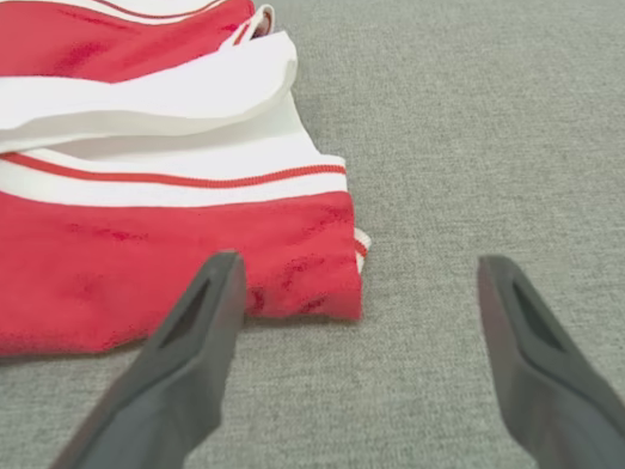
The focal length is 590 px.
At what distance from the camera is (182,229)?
175 mm

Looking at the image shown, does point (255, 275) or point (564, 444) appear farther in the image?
point (255, 275)

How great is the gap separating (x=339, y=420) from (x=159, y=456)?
0.09m

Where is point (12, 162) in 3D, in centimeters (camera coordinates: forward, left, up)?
(19.4, 9.7, 2.3)

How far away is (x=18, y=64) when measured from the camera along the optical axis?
10.25 inches

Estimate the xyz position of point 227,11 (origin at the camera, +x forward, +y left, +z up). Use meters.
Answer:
(0.298, 0.042, 0.112)

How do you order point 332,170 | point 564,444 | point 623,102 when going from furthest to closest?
point 623,102 → point 332,170 → point 564,444

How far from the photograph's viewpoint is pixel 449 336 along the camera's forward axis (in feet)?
0.54

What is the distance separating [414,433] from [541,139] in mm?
134

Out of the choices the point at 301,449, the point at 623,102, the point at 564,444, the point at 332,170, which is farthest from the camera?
the point at 623,102

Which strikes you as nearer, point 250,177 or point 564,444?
point 564,444

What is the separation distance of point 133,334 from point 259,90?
9.3cm

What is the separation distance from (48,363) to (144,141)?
0.260 feet

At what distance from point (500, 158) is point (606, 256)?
0.06 meters

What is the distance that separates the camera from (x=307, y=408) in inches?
6.04

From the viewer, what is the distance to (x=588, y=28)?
11.74 inches

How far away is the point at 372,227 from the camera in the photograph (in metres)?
0.20

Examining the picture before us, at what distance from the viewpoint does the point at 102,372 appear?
16.5 cm

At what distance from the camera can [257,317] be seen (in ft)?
0.57

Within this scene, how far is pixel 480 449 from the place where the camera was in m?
0.14

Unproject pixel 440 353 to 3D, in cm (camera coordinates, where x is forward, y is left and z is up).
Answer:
(16.2, -3.5, -3.3)

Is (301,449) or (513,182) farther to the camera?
(513,182)

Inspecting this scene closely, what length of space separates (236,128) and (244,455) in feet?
0.37
